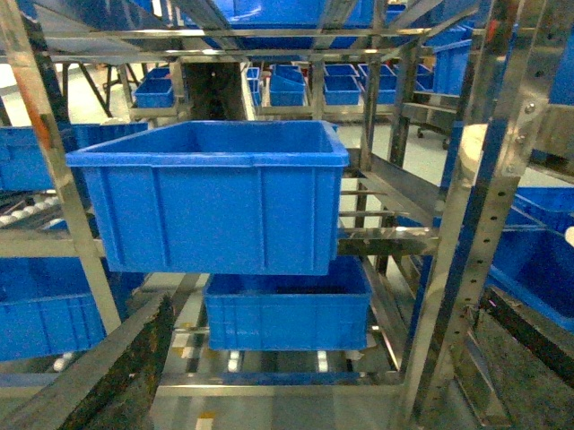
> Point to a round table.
I don't see a round table.
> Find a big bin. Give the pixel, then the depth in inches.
[211, 197], 18.0 inches
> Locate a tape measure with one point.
I can't find the tape measure in this picture.
